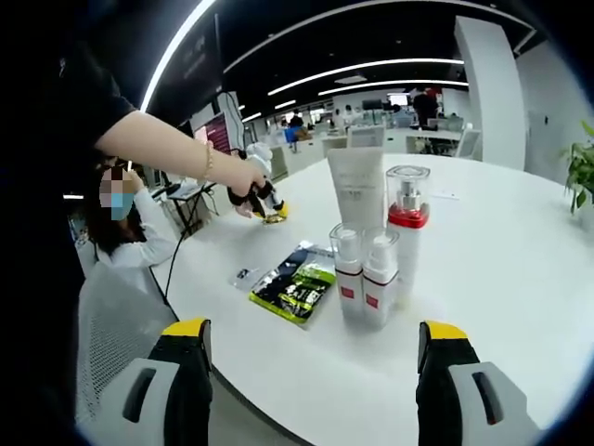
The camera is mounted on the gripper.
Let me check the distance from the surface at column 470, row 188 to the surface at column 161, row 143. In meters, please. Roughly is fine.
0.77m.
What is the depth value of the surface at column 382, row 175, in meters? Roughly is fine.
0.17m.
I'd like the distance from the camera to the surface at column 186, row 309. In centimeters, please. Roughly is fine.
29cm.
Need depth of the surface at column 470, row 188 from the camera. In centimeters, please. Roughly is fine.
46cm.
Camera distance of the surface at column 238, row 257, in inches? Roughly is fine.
16in.
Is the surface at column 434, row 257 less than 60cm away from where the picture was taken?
Yep.
